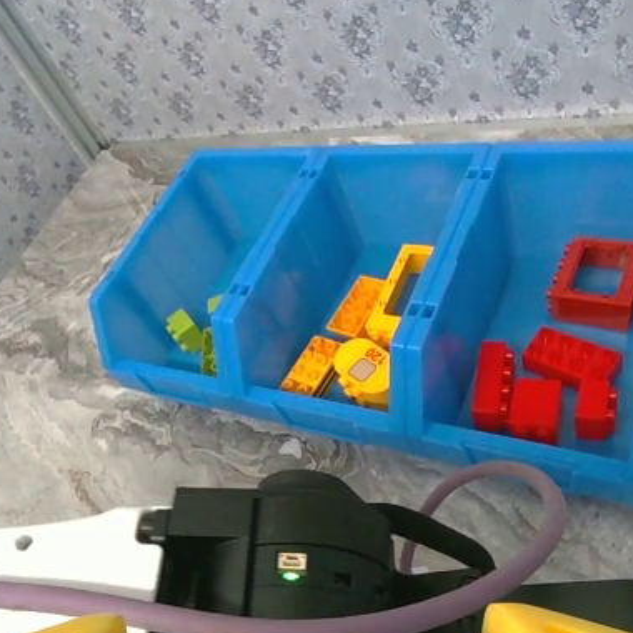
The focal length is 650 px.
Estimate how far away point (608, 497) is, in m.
0.404
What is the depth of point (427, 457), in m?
0.471
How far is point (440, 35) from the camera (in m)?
0.664
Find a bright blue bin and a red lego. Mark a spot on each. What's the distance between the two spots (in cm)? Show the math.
Bright blue bin: at (274, 229), depth: about 54.0 cm
Red lego: at (578, 307), depth: about 49.8 cm
Difference in the image plane: about 24.6 cm
Depth difference = 54.0 - 49.8 = 4.2 cm
Total distance = sqrt(difference in the image plane^2 + depth difference^2) = sqrt(24.6^2 + 4.2^2) = 25.0 cm
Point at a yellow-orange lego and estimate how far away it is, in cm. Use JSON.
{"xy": [348, 320], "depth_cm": 57.4}
